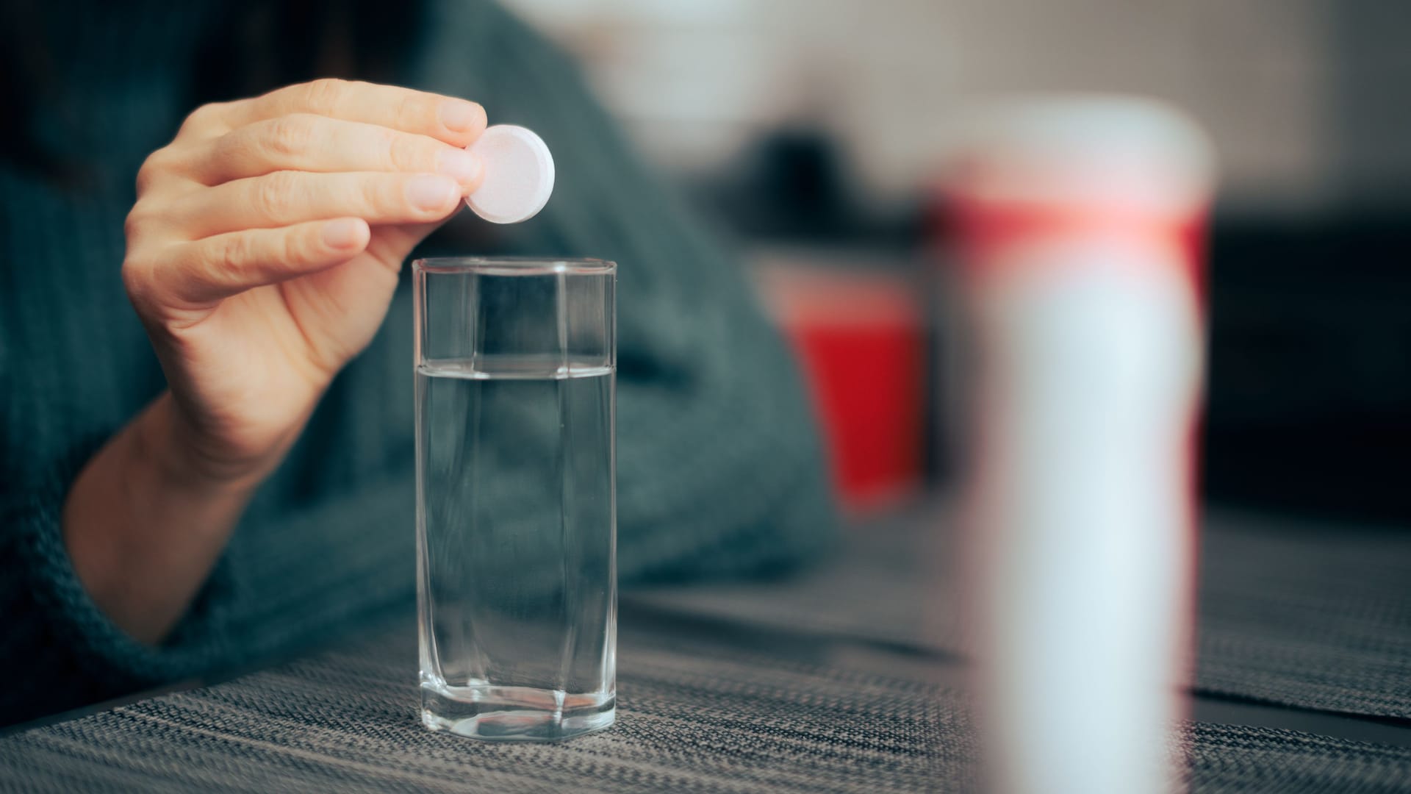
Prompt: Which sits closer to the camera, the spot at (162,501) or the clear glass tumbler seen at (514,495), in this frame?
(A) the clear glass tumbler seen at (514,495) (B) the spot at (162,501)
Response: (A)

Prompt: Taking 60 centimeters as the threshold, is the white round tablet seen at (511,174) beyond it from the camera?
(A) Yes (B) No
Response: (B)

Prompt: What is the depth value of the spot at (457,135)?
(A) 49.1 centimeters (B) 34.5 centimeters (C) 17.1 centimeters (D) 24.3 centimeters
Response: (A)

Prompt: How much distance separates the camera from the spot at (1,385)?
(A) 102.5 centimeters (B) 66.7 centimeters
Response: (B)

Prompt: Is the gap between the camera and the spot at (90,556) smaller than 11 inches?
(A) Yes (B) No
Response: (B)

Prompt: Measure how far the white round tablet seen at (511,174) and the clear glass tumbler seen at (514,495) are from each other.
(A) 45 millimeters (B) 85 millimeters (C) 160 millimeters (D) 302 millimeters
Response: (B)

